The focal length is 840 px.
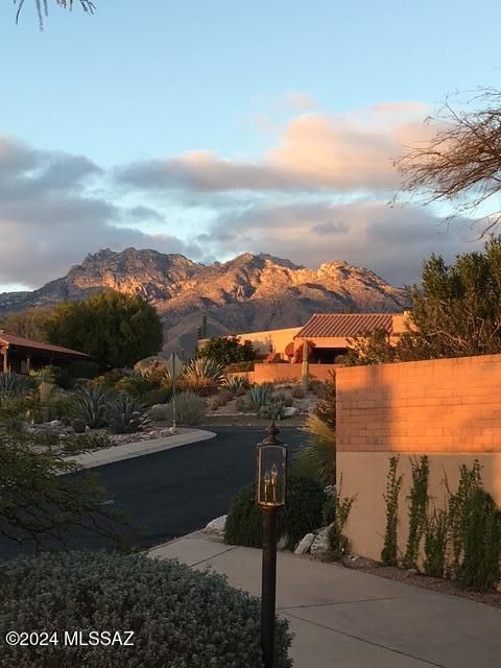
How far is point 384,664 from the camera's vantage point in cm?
598

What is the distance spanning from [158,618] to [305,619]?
3.12 meters

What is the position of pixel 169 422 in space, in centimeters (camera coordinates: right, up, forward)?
(-312, -340, 3228)

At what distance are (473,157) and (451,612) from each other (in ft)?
18.4

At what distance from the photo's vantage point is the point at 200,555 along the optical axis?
9.88m

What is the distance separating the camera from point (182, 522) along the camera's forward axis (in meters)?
12.6

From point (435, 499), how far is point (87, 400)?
2181 centimetres

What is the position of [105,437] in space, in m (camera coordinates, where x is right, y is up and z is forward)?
(-4.27, -3.07, 24.78)

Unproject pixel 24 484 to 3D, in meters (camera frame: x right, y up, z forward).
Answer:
(-1.43, -0.96, 5.32)

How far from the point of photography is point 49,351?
159ft

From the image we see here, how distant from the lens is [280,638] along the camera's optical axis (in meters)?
4.68

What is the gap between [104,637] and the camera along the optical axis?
4199 millimetres

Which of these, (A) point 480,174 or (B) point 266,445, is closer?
(B) point 266,445

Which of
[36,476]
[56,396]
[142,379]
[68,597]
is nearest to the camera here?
[68,597]

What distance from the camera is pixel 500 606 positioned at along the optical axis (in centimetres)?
753

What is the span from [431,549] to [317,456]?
3639 millimetres

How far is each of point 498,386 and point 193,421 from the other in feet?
79.0

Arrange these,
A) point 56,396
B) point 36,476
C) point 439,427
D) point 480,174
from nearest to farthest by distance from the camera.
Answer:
1. point 36,476
2. point 439,427
3. point 480,174
4. point 56,396

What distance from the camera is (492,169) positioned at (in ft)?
33.8

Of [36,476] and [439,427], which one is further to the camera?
[439,427]

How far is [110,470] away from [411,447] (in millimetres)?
11549

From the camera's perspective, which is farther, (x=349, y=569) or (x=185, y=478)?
(x=185, y=478)

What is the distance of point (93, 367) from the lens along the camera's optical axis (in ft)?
175
